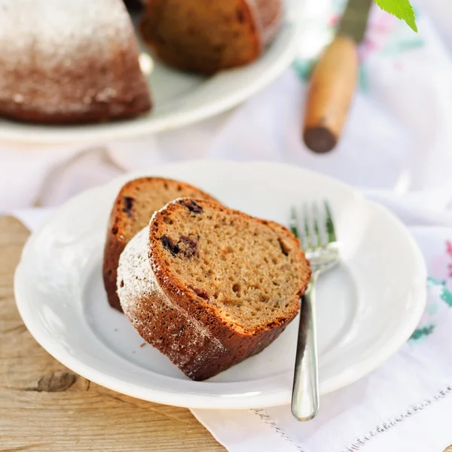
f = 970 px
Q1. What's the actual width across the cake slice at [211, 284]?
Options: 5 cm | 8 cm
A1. 8 cm

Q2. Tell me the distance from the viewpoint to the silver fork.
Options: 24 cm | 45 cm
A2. 45 cm

